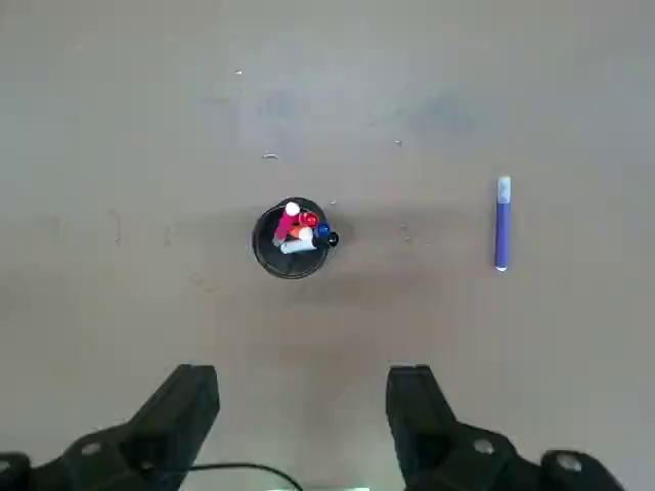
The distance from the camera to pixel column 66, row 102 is 51.6cm.
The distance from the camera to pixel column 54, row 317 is 59.1cm.
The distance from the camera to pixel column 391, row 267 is 57.1cm.
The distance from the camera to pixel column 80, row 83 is 51.0cm.
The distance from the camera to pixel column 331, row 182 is 54.1cm.
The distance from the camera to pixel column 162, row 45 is 50.0cm.
